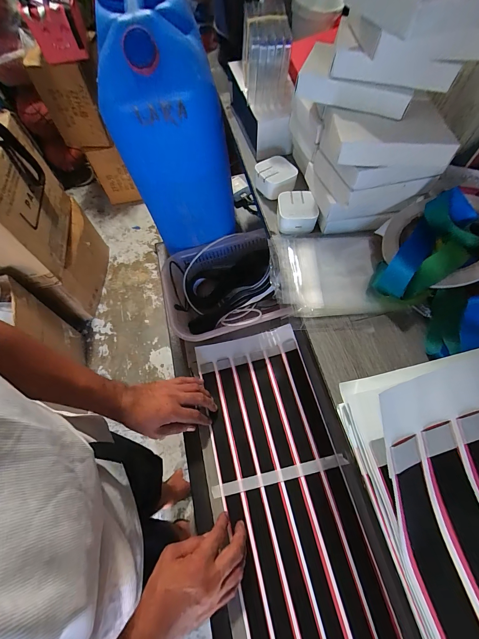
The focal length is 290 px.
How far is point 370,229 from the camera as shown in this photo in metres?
0.34

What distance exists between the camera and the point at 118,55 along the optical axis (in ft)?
1.20

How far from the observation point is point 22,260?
1.07 meters

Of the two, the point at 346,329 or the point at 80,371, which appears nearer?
the point at 346,329

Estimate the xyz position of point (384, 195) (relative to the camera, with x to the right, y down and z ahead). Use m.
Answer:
(0.152, -0.131, 0.301)

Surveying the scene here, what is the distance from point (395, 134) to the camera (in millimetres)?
281

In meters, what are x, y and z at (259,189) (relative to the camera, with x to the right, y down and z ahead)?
(0.026, -0.171, 0.377)

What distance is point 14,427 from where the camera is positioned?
0.815 ft

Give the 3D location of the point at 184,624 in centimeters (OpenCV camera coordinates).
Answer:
(-7.0, 38.4, 36.0)

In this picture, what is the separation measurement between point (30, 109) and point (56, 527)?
2.51 metres

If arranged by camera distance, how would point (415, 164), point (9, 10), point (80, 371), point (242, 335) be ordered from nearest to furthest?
point (415, 164)
point (80, 371)
point (242, 335)
point (9, 10)

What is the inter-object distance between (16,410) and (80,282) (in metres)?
1.45

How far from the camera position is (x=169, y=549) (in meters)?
0.41

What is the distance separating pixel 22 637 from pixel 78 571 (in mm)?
72

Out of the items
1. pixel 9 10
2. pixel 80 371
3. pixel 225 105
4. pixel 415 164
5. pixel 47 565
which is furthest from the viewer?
pixel 9 10

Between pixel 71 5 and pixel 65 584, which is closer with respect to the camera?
pixel 65 584

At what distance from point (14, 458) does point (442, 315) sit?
41.5cm

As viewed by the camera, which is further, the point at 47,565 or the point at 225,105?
the point at 225,105

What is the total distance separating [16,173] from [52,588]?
1359 mm

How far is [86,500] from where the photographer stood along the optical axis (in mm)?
303

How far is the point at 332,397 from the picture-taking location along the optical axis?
264mm

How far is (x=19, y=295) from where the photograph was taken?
1154 mm

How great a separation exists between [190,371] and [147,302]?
1.11m
